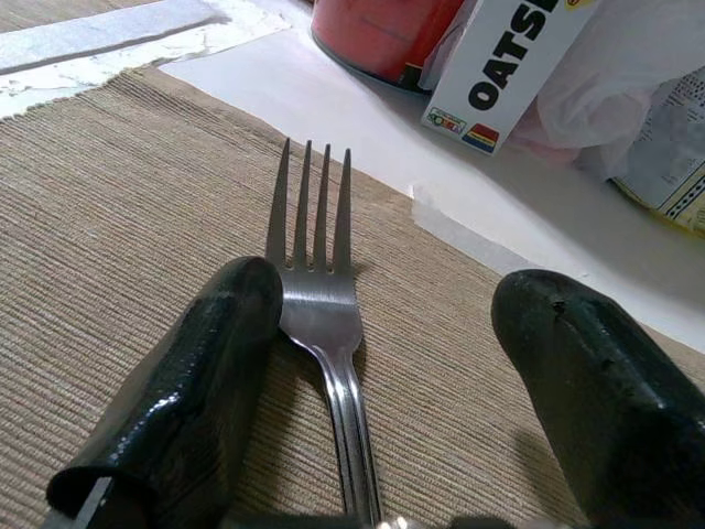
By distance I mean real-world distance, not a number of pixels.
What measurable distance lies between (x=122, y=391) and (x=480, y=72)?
0.692 ft

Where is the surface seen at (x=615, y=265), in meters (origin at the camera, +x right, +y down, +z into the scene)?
(0.119, 0.004, 0.202)

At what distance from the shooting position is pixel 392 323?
0.404ft

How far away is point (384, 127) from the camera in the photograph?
0.222 meters

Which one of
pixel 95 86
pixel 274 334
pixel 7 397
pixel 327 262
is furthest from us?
pixel 95 86

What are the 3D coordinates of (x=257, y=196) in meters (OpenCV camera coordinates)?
(-0.032, -0.019, 0.143)

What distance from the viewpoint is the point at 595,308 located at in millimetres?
74

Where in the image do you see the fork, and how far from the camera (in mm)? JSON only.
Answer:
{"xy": [321, 320], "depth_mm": 113}

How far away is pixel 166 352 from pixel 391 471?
54 mm

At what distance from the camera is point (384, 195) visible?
17.2 centimetres

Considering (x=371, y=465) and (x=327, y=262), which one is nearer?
(x=371, y=465)

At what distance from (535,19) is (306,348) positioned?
181mm

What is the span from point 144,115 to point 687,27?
220mm

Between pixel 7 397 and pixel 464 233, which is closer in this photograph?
pixel 7 397

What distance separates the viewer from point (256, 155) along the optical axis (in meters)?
0.160

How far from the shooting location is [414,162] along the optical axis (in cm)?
20.5

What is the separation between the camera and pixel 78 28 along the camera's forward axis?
0.596 ft

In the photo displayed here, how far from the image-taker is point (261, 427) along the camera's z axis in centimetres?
9.1
